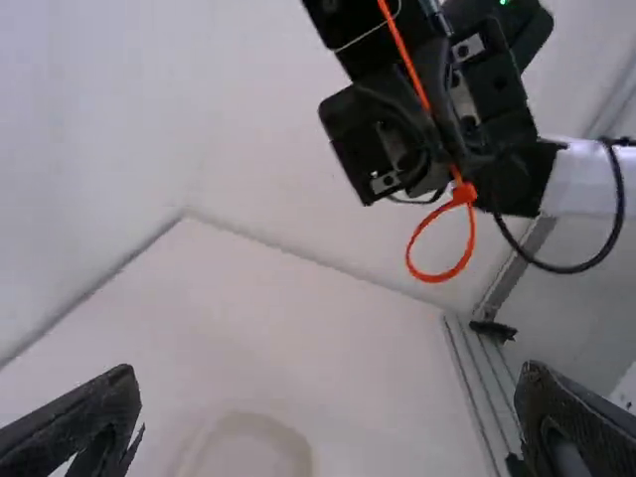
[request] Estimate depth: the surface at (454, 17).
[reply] 24.7 cm.
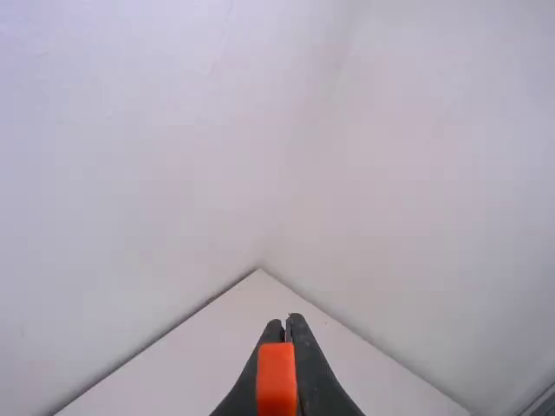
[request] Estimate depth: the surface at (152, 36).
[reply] 37.3 cm.
